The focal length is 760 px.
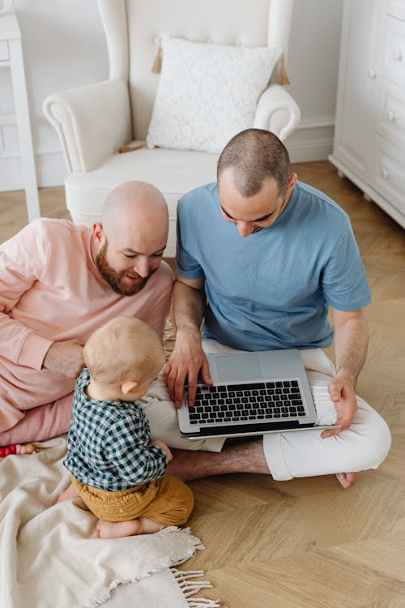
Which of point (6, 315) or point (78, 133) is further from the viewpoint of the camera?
point (78, 133)

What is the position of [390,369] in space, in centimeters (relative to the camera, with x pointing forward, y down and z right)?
(238, 20, 59)

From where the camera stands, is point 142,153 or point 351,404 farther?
point 142,153

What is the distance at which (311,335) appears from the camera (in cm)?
203

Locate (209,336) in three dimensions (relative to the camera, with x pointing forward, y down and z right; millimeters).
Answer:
(2137, 90, 19)

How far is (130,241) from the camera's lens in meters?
1.84

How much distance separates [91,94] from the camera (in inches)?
109

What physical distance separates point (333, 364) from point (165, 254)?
0.79 metres

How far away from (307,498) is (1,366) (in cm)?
85

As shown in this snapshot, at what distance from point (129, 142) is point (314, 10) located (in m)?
1.18

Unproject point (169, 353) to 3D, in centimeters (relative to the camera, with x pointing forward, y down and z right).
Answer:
(244, 16, -11)

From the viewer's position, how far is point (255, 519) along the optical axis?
1.86 metres

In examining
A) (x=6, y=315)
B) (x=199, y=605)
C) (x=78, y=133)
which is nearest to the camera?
(x=199, y=605)

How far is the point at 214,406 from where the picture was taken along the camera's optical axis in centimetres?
186

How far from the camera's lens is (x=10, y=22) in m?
2.97

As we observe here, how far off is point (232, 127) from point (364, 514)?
4.96 ft

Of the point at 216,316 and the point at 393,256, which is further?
the point at 393,256

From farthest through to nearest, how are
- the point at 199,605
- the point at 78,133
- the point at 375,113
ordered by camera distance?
the point at 375,113 > the point at 78,133 > the point at 199,605

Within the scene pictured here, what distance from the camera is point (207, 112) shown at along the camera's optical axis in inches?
111

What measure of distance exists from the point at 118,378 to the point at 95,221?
1139mm

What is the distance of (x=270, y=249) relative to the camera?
1.83 metres

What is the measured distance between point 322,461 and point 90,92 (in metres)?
1.64

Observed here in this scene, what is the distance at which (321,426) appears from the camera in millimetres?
1812
